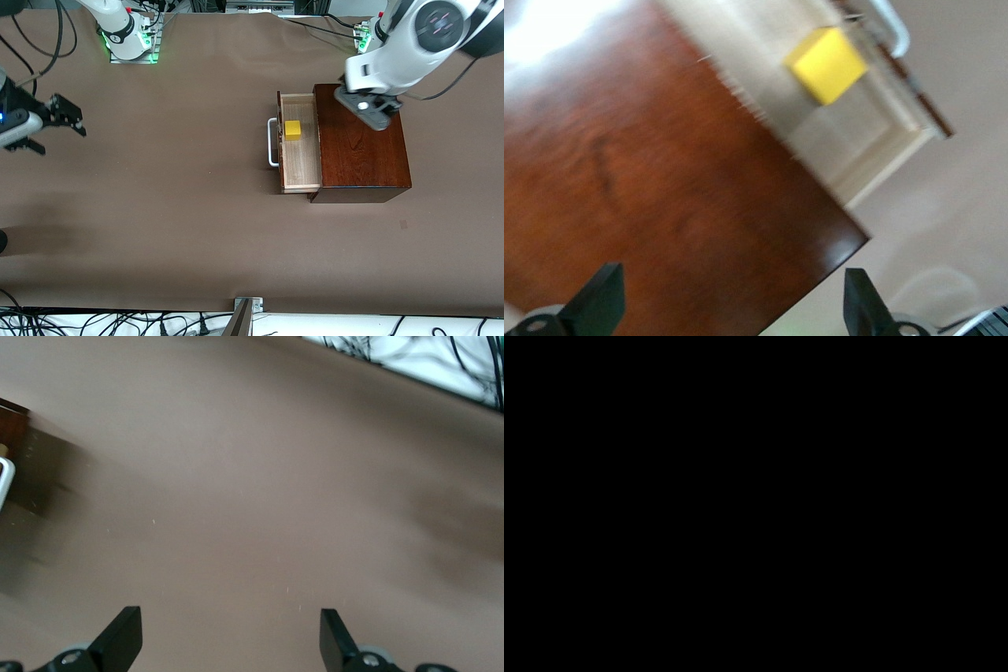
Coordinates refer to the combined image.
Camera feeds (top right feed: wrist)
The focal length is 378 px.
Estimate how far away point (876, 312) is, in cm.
11.7
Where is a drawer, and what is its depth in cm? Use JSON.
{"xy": [749, 12], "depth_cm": 35.4}
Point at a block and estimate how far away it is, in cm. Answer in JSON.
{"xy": [826, 64], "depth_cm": 33.6}
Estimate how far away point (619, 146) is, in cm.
27.9
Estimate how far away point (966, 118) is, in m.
0.558
